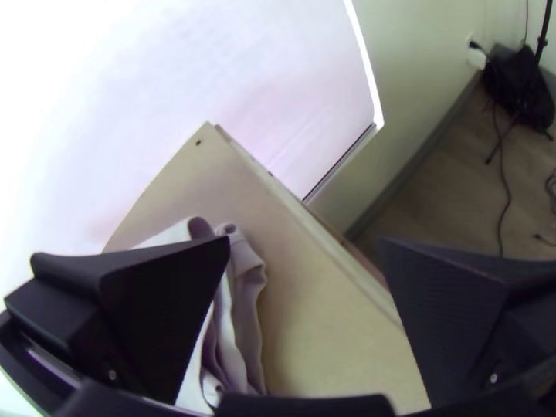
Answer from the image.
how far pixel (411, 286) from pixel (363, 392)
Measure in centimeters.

8.7 cm

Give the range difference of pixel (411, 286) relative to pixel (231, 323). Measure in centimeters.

-7.2 cm

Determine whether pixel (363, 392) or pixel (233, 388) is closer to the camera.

pixel (363, 392)

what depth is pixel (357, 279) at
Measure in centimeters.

14.7 cm

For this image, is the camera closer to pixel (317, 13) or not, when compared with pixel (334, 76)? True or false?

true

